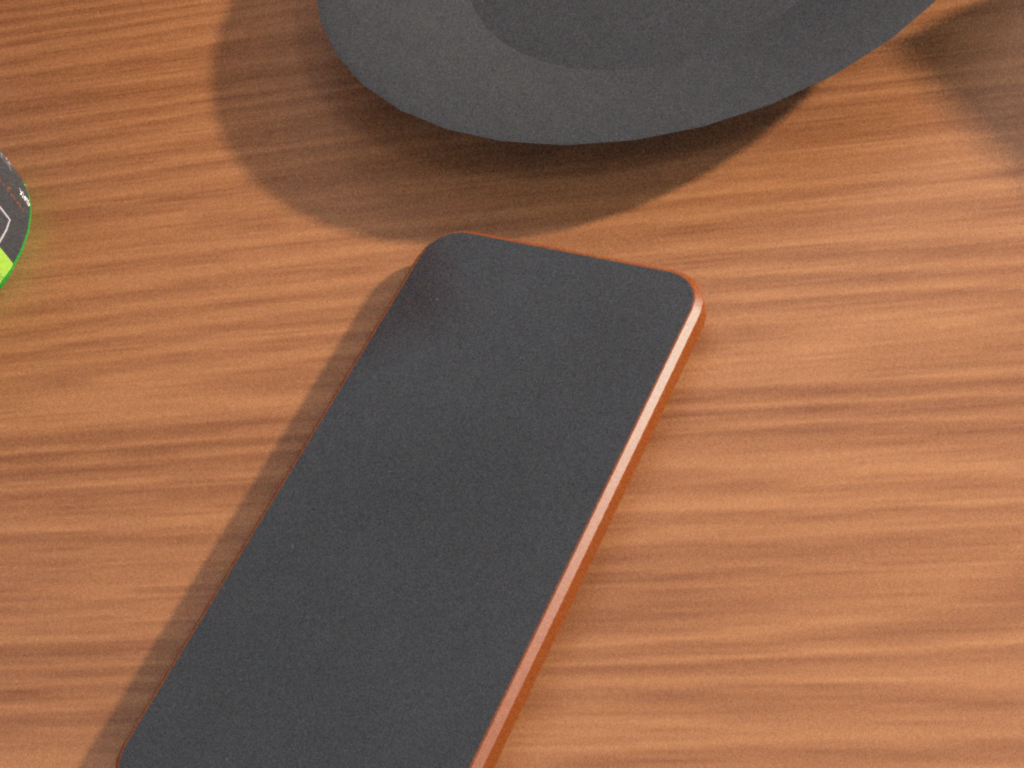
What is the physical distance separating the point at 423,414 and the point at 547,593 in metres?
0.059

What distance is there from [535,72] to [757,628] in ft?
0.583

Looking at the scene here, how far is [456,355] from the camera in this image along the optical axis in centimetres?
35.5

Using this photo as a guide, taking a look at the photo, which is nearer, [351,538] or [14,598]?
[351,538]

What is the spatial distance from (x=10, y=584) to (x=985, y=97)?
26.7 cm

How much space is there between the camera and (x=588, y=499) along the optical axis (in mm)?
321

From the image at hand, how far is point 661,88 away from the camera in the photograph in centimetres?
38.7

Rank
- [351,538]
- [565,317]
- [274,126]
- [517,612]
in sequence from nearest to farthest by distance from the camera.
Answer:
1. [517,612]
2. [351,538]
3. [565,317]
4. [274,126]

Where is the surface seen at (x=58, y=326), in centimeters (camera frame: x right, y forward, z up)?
(-12.4, 40.9, 1.6)

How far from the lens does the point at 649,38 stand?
16.13 inches

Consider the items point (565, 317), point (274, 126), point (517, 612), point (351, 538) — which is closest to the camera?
point (517, 612)

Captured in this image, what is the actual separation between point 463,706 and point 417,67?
0.190 m

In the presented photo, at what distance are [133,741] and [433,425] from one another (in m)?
0.095

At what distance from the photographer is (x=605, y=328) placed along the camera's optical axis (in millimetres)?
348

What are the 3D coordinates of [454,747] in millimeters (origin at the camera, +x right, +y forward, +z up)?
(-11, 295, -72)

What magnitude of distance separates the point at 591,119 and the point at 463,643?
143mm

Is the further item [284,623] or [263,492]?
[263,492]

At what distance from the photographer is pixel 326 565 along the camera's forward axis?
1.078 feet

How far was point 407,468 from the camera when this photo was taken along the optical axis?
0.339 m

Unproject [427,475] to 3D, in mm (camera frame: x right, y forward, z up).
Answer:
(-19, 336, -21)

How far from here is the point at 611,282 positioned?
356mm

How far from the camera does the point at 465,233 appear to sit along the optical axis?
37.8cm

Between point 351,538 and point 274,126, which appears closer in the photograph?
point 351,538
